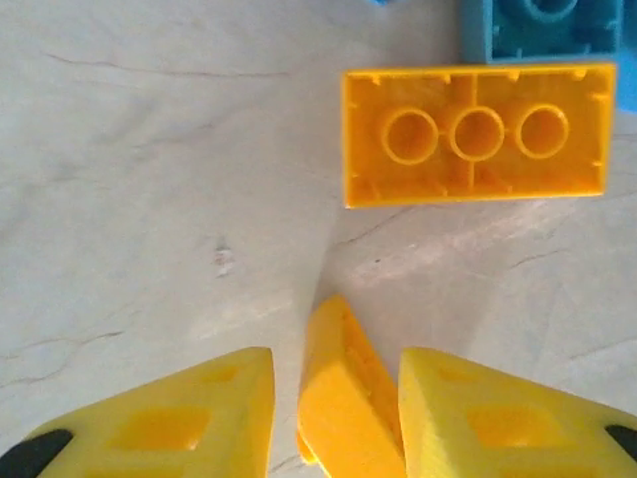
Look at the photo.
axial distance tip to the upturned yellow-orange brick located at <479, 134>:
1.9 inches
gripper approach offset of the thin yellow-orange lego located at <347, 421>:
0.7 inches
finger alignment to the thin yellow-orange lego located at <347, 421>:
right 0.1 inches; down 1.3 inches
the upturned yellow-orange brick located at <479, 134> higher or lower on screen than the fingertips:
higher
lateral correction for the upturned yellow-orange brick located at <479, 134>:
right
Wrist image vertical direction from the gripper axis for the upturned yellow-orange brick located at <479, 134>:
up
